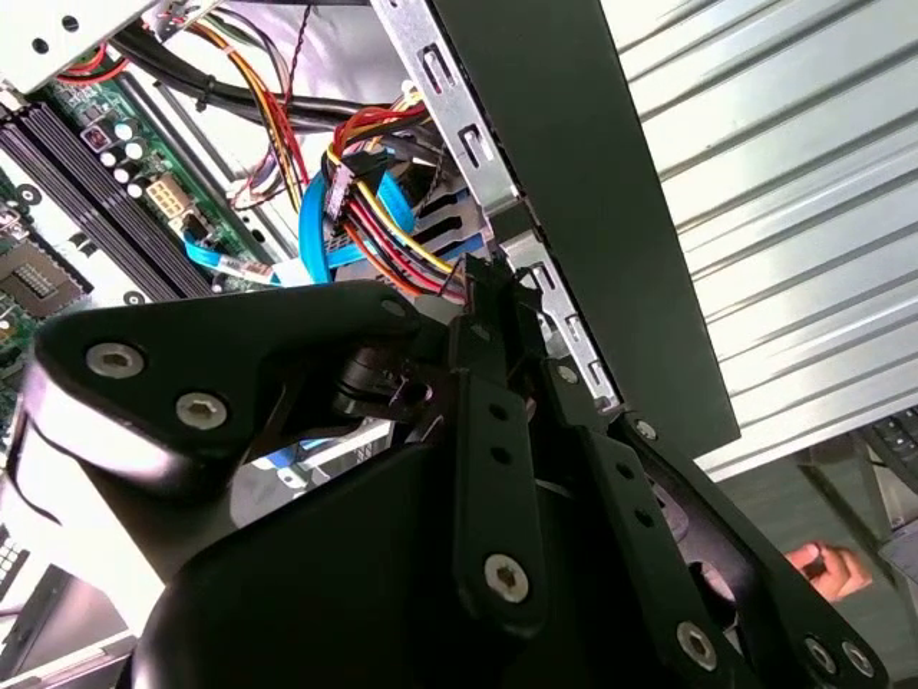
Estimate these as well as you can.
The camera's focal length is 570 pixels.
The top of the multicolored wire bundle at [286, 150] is 6.7 cm above the table.
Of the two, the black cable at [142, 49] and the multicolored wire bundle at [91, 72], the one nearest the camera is the black cable.
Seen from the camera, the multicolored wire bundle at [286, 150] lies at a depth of 24.2 cm.
